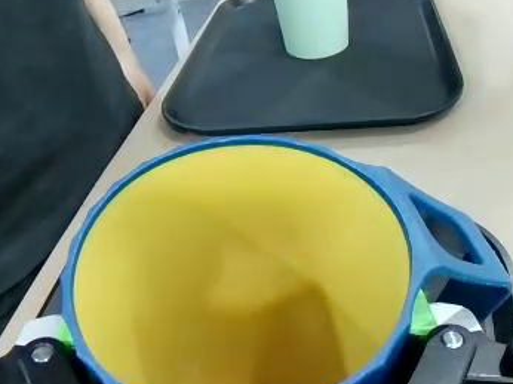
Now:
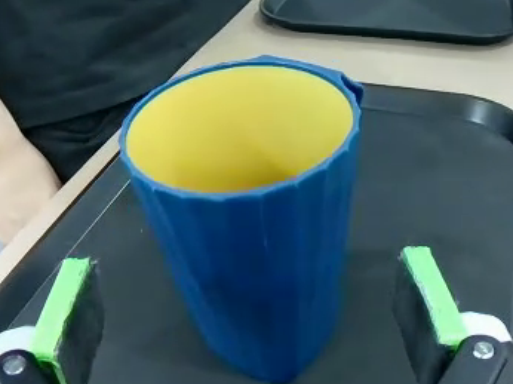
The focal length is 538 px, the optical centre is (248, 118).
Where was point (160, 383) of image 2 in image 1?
out of view
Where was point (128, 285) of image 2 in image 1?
out of view
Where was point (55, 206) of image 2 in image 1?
out of view
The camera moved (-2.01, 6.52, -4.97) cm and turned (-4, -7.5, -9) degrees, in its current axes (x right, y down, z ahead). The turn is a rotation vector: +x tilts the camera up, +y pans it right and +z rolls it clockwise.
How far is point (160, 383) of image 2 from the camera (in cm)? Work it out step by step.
Same point in image 1: out of view, so can't triangulate
Depth ≈ 21.6 cm
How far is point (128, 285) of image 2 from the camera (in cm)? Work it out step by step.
Same point in image 1: out of view, so can't triangulate
Depth ≈ 26.7 cm
